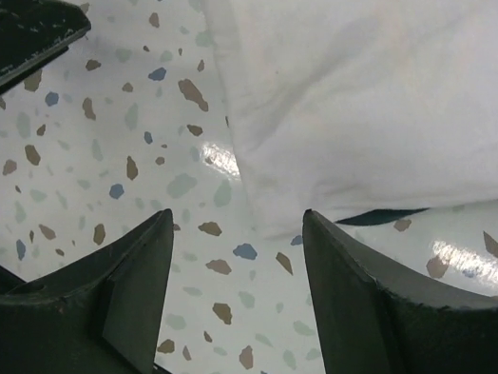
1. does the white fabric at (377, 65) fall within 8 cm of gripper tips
no
